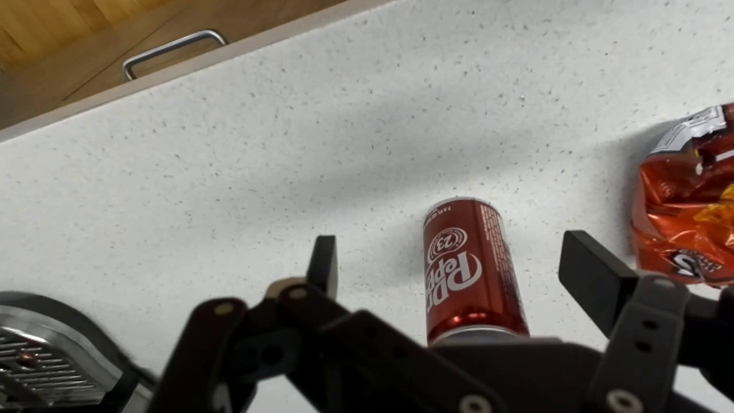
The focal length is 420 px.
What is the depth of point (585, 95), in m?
0.237
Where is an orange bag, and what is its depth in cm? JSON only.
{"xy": [684, 194], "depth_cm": 22.5}
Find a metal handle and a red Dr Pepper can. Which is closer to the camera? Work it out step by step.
Metal handle: pixel (207, 33), depth ≈ 35.2 cm
Red Dr Pepper can: pixel (472, 294), depth ≈ 22.8 cm
Compare the depths: 22.8 < 35.2
Answer: red Dr Pepper can
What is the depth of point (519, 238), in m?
0.314
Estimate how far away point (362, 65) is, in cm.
23.5
